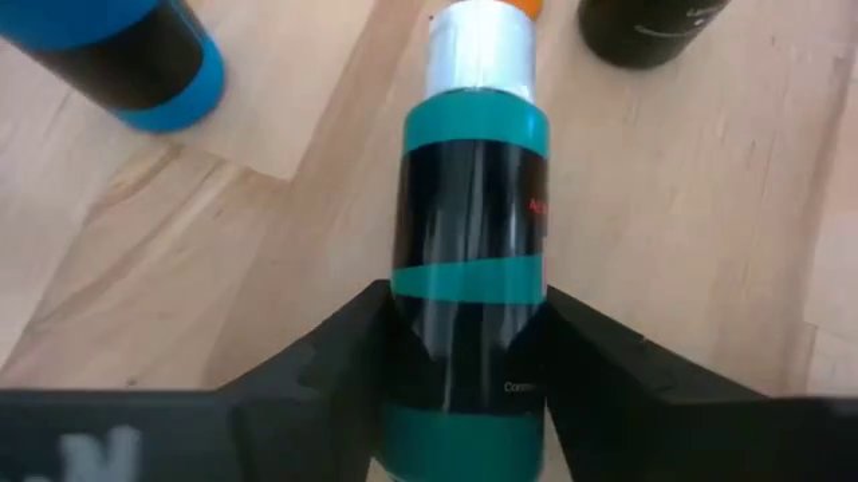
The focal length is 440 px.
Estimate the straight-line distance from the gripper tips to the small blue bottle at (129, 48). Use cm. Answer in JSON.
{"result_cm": 9.6}
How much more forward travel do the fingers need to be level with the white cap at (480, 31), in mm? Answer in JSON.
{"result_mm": 10}
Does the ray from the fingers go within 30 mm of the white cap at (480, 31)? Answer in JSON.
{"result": false}
